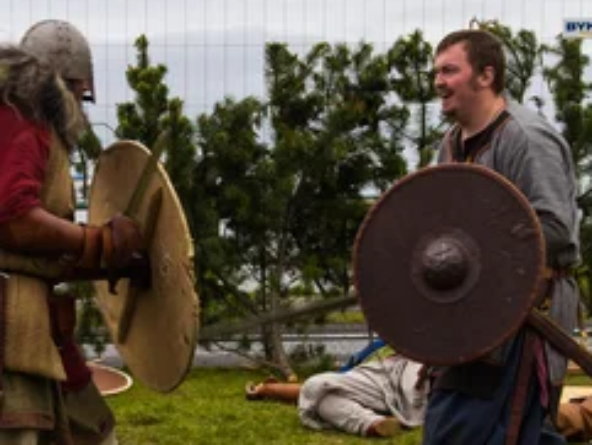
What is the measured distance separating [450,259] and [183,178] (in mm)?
4864

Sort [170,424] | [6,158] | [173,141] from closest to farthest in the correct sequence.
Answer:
[6,158] < [170,424] < [173,141]

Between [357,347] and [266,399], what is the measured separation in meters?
2.08

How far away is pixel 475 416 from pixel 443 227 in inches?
20.0

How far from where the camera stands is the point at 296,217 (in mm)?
9859

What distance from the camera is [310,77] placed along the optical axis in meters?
9.83

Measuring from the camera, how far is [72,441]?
4.70 m

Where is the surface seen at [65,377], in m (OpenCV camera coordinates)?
(-0.57, 0.38, 4.67)

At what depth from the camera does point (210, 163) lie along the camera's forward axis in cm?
969

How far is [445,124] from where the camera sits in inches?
387

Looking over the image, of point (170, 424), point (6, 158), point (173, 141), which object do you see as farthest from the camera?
point (173, 141)

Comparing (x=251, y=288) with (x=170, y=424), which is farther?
(x=251, y=288)

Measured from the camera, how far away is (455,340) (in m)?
4.79

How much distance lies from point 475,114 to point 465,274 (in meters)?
0.53

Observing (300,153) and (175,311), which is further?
(300,153)

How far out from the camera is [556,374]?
202 inches

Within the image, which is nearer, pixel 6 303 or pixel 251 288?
pixel 6 303

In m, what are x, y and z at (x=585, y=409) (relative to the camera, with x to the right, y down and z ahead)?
(1.14, 0.74, 7.62)

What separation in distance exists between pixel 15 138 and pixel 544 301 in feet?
4.92

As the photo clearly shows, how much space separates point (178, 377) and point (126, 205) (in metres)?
0.51

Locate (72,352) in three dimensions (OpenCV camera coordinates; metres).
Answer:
(-0.56, 0.33, 4.79)

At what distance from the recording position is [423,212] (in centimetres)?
487

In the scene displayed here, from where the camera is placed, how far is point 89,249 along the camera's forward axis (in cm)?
461
